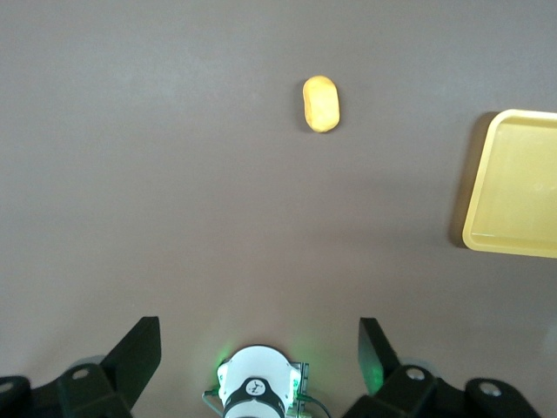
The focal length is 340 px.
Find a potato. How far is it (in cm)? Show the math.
Location: (319, 91)
Endpoints: (318, 76), (324, 131)
Span in pixels = sqrt((324 - 318)^2 + (131 - 76)^2) = 55 px
True span ≈ 9.1 cm
Distance = focal length * true span / span in pixels = 340 * 9.1 / 55 = 56.3 cm
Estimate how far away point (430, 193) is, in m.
0.643
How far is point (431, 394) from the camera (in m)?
0.097
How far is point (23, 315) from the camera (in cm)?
75.7
